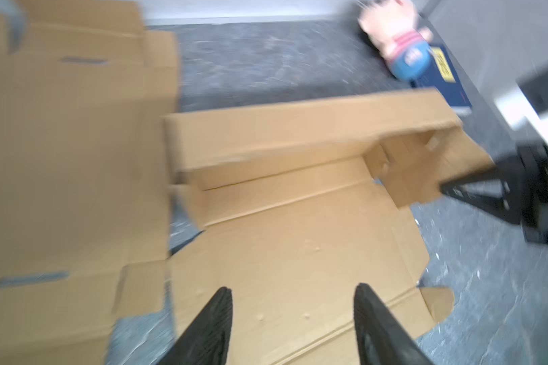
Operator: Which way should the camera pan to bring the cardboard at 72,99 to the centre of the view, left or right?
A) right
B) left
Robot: B) left
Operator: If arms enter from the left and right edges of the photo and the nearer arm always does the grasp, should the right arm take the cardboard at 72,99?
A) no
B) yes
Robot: A) no
